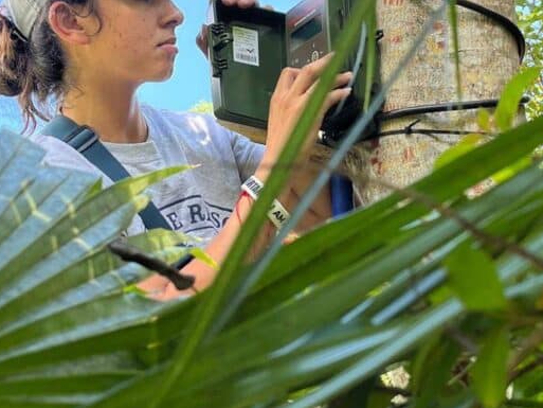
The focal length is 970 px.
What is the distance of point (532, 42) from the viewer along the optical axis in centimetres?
349

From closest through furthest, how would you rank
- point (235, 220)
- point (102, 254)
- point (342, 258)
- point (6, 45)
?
point (342, 258) < point (102, 254) < point (235, 220) < point (6, 45)

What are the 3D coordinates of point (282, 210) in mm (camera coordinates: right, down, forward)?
(11, 7, 1016)

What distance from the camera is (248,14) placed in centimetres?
127

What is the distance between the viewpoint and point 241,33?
1.27m

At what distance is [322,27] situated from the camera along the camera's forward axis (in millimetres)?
1102

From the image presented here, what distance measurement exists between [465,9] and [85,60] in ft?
2.26

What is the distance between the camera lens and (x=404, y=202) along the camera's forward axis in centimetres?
27

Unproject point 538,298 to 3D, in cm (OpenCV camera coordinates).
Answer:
(6, 2, 21)

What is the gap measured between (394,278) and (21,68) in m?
1.44

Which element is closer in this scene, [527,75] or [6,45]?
[527,75]

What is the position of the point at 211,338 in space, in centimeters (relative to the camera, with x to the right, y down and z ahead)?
(-1, 3, 23)

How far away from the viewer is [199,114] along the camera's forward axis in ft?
5.07

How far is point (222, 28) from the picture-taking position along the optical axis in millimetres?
1249

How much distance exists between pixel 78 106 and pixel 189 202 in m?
0.27

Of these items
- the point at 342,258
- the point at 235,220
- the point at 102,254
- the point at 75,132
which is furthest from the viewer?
the point at 75,132

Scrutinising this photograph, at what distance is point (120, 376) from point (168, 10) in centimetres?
127

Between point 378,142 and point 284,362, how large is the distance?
2.46 feet

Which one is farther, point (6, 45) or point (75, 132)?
point (6, 45)

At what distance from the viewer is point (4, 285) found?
0.31 meters

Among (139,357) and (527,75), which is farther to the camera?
(527,75)

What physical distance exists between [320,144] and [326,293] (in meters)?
0.84

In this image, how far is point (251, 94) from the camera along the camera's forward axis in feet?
4.16
